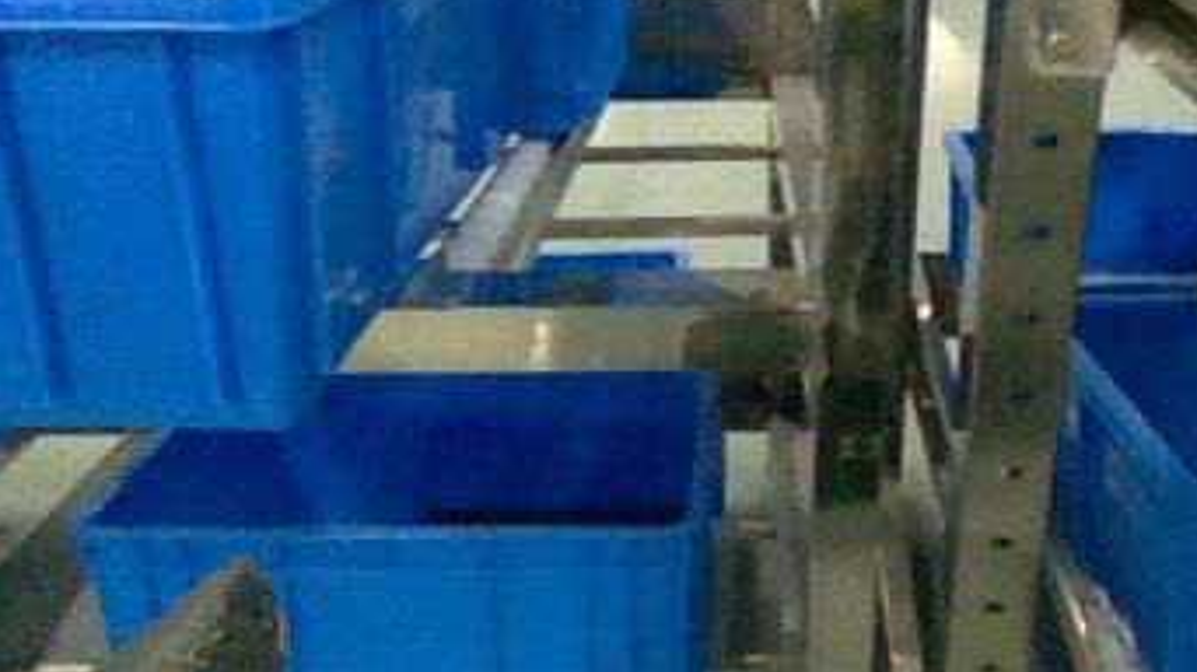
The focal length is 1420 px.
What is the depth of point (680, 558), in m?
0.940
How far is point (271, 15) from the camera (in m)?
0.476
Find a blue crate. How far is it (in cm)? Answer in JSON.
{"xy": [484, 547], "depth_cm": 93.6}
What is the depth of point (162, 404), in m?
0.538
